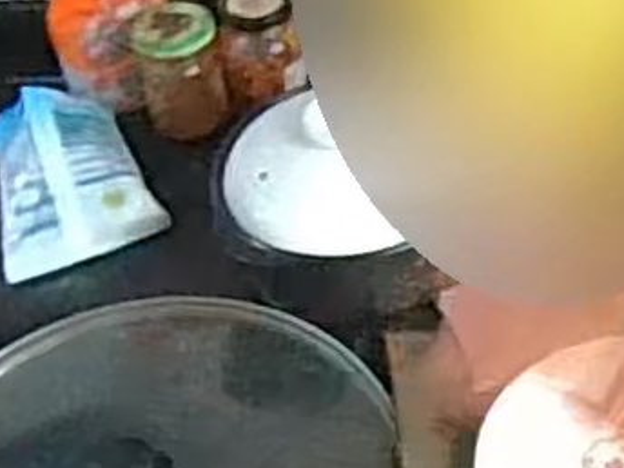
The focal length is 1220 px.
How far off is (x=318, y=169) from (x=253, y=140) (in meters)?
0.054

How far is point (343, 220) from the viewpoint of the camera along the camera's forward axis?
813mm

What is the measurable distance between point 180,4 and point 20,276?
24.9 cm

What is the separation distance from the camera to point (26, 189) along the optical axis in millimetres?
948

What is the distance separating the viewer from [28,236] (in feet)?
3.061

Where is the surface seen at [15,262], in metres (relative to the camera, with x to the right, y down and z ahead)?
(-0.216, 0.020, 0.923)

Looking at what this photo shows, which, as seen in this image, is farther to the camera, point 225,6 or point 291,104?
point 225,6

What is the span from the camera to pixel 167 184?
961 millimetres

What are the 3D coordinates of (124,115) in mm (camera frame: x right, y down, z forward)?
(-153, -98, 1017)

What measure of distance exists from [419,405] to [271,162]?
197 millimetres

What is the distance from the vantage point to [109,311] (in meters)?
0.861

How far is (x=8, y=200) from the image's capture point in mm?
945

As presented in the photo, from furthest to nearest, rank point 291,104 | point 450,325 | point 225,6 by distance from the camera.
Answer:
point 225,6
point 291,104
point 450,325

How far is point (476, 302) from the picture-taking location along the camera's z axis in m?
0.765

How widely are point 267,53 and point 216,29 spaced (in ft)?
0.165

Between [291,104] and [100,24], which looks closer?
[291,104]

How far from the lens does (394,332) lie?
77.9 centimetres

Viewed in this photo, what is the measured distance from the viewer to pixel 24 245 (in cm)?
92.9

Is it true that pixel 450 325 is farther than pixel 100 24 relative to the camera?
No

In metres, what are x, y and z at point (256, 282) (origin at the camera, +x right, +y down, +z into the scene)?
(-0.038, 0.033, 0.853)

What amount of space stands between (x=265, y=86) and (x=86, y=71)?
0.145 metres

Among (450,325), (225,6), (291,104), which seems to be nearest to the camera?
(450,325)

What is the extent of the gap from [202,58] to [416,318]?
0.304m
